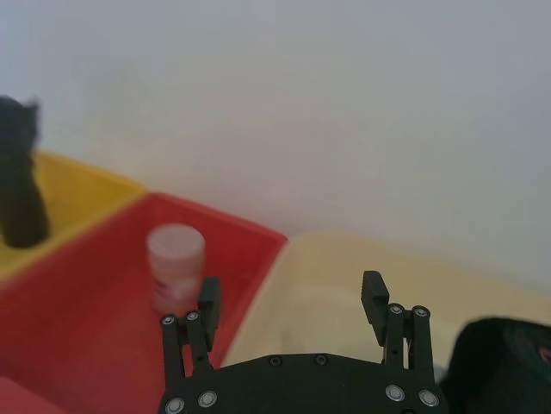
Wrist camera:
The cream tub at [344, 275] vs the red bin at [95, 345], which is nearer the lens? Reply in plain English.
The red bin, by the look of it.
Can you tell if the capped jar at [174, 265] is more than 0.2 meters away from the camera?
yes
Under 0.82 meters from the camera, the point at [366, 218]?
yes
